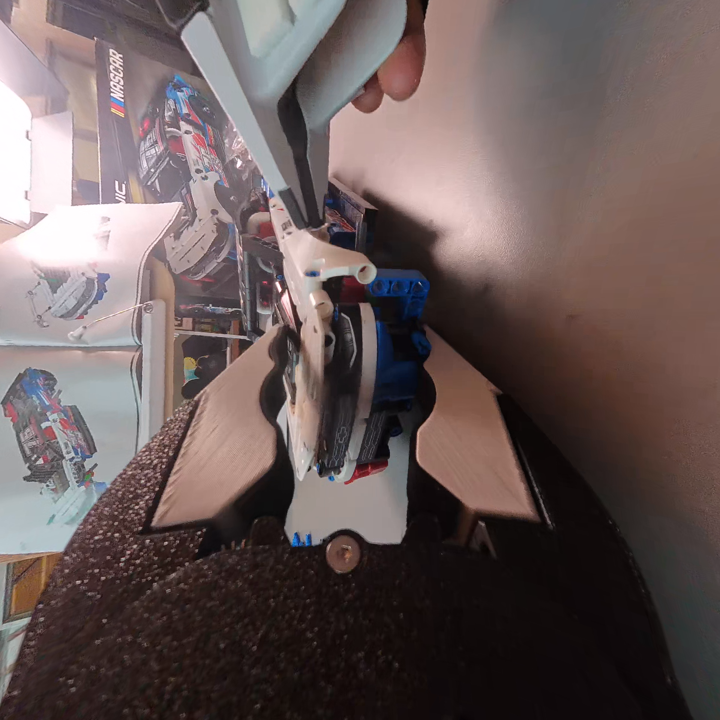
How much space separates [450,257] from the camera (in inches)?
5.45

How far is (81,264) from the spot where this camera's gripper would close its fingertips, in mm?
414

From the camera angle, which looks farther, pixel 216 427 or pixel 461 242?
pixel 461 242

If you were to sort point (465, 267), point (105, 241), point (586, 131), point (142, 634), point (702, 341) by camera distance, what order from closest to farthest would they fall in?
point (142, 634)
point (702, 341)
point (586, 131)
point (465, 267)
point (105, 241)

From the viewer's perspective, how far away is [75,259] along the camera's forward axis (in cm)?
37.1

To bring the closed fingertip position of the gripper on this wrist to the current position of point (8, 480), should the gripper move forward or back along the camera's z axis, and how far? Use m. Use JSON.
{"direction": "forward", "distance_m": 0.207}

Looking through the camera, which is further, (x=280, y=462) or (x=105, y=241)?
(x=105, y=241)

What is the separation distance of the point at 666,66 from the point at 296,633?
14.1cm

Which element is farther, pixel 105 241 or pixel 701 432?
pixel 105 241

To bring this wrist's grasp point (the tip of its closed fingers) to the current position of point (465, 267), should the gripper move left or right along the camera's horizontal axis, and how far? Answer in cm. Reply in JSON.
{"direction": "right", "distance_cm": 4.6}

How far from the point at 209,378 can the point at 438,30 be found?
2674mm

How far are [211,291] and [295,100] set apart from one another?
531mm

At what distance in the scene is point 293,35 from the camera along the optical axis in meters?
0.090

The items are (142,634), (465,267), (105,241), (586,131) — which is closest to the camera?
(142,634)

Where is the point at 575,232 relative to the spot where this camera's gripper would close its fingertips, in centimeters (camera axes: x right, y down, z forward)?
(6.5, -2.4, -6.2)

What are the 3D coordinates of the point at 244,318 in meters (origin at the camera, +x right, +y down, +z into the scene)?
(-0.099, -0.035, 0.257)

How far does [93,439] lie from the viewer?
1.186 feet

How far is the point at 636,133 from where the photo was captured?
78 mm

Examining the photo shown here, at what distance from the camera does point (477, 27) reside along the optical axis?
0.125 metres

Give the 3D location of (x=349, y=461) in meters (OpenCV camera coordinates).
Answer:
(-0.004, 0.042, 0.125)

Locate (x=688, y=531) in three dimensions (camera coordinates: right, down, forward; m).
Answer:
(0.075, 0.039, 0.069)

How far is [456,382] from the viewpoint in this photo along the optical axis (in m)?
0.098

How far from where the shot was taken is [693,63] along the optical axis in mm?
69

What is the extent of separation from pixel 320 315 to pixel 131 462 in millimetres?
66

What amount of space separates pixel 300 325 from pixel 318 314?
0.034m

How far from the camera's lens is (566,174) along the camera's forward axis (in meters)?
0.094

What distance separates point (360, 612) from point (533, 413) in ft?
0.277
